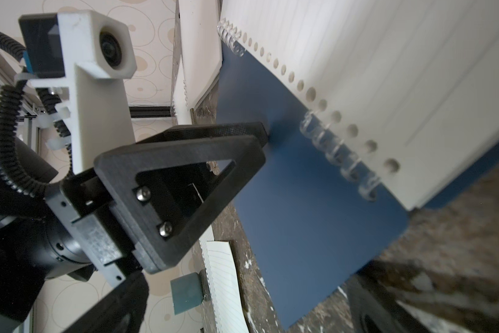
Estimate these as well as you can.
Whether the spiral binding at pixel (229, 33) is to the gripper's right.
nope
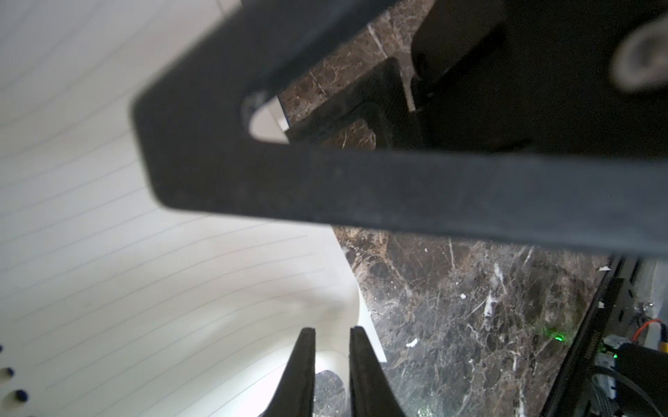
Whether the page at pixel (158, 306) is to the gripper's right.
nope
